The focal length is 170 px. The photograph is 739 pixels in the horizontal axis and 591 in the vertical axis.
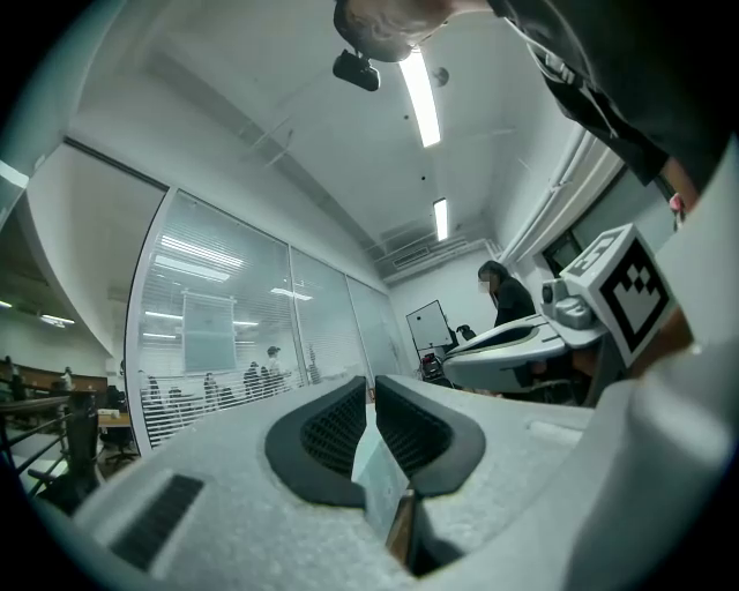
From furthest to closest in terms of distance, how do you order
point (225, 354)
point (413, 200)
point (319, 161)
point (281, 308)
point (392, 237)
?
point (392, 237) → point (413, 200) → point (319, 161) → point (281, 308) → point (225, 354)

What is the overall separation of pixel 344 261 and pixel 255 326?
1.731 m

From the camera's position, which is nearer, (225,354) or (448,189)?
(225,354)

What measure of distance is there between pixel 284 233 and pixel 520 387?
185.7 cm

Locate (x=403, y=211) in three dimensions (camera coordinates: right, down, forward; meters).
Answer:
(0.564, -1.446, 2.884)

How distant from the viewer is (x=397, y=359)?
323.7 centimetres

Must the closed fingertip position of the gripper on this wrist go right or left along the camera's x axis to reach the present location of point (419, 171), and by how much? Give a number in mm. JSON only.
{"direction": "right", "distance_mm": 679}

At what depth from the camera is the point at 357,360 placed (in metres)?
1.999

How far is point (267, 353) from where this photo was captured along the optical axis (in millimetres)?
1043

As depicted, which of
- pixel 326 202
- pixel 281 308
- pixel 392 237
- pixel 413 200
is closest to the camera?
pixel 281 308

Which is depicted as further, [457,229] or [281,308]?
[457,229]

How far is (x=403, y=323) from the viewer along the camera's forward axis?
157.15 inches

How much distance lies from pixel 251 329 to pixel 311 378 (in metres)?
0.614

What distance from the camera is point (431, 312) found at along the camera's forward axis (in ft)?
10.803

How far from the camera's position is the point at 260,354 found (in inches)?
39.17

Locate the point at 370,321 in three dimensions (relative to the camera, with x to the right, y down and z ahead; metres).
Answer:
(-0.022, 0.435, 2.709)

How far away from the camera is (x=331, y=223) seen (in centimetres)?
258.2

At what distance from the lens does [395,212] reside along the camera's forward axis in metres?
2.865

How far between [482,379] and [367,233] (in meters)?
3.293

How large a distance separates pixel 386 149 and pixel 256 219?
5.477 ft

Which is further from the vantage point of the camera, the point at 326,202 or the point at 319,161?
the point at 326,202

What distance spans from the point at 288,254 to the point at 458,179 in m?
2.753

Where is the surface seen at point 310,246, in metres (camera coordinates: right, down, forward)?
(-0.697, -0.539, 1.886)

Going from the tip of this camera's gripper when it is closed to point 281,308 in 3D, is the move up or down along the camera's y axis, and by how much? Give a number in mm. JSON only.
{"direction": "down", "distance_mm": 65}

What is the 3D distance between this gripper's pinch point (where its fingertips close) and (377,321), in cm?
287.8

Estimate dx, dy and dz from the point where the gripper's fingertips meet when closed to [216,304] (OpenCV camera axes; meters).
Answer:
(-0.918, 0.008, 0.719)

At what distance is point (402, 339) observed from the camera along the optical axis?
12.882 feet
